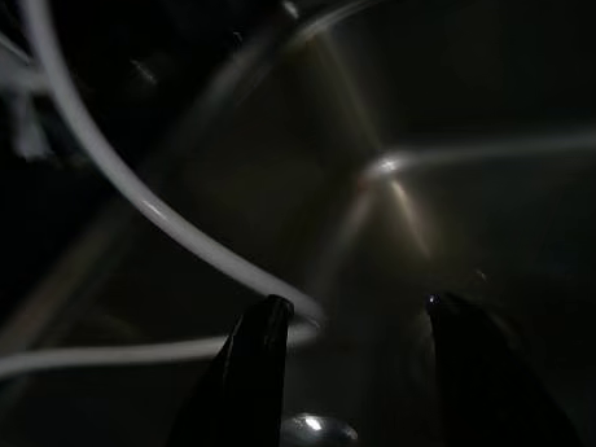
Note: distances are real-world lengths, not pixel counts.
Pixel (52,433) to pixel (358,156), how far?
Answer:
39.5 centimetres.
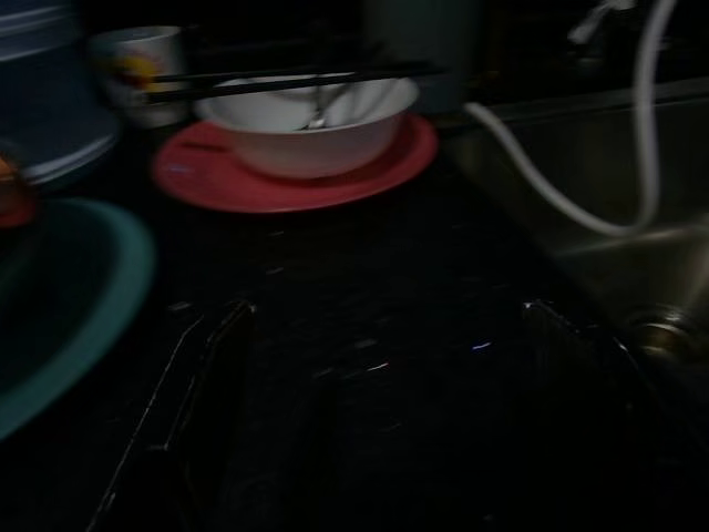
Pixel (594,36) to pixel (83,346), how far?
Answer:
61.3 centimetres.
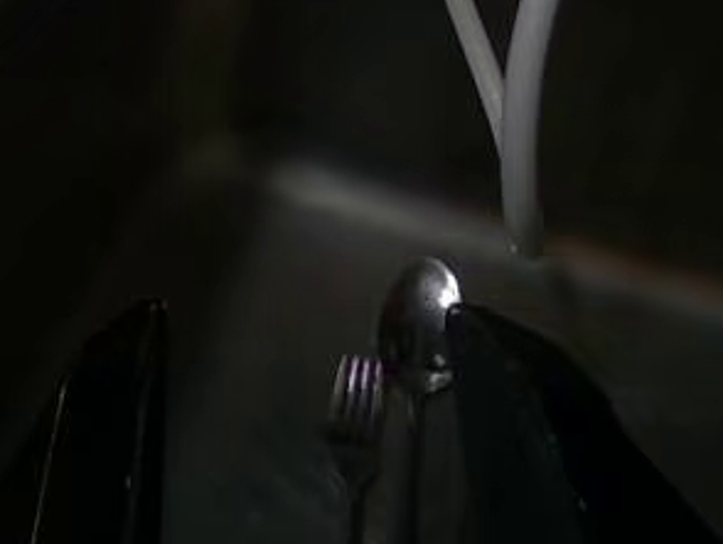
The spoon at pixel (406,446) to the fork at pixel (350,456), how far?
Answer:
2.6 centimetres.
